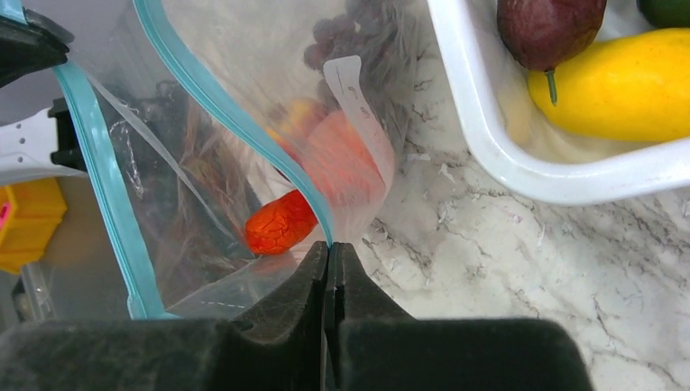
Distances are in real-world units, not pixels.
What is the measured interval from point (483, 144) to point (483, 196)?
15.2 cm

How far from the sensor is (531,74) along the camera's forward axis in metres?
0.243

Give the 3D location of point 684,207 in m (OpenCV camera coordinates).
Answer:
(0.212, 0.007, 0.238)

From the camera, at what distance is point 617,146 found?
0.244m

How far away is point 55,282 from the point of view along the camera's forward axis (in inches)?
27.66

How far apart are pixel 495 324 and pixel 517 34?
22.4 cm

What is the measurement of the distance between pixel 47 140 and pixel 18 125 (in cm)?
3.9

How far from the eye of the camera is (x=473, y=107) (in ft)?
0.547

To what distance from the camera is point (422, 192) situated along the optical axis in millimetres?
333

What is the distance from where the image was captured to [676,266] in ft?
0.783

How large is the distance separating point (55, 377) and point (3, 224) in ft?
2.742

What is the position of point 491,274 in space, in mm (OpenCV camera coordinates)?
(113, 61, 300)

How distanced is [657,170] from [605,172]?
0.015 meters

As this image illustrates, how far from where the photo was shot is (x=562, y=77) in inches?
9.03

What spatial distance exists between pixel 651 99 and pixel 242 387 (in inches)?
9.88

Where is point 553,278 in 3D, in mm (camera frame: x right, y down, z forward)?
(150, 60, 276)

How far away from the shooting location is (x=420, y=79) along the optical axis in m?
0.338

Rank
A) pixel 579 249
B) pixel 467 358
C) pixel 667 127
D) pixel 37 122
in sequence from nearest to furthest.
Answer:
pixel 467 358 < pixel 667 127 < pixel 579 249 < pixel 37 122

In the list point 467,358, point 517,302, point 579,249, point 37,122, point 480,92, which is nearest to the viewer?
point 467,358

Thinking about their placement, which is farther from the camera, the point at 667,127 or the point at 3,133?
the point at 3,133

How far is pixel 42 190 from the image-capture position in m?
0.672

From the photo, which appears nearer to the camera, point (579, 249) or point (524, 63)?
point (524, 63)
